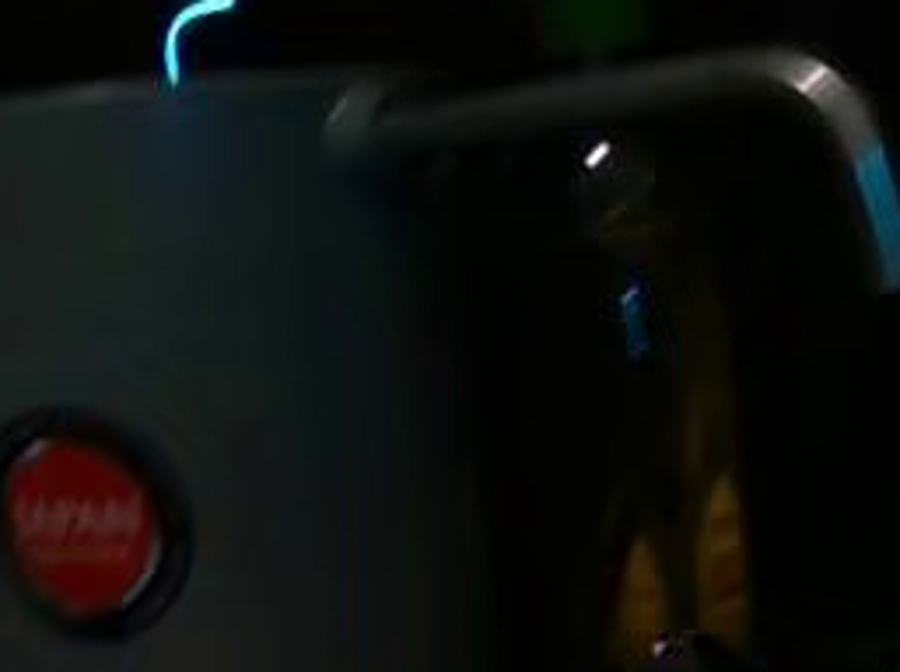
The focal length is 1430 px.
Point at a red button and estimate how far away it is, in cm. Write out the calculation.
Position in the image: (78, 509)
Endpoints: (84, 442), (84, 617)
Span in the image = 617 - 442 = 175 px
Real span ≈ 3.5 cm
Distance from the camera = focal length · real span / span in the image = 1430 · 3.5 / 175 = 28.6 cm
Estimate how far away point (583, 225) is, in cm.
34.1
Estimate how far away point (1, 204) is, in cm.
26.4
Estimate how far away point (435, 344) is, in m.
0.301
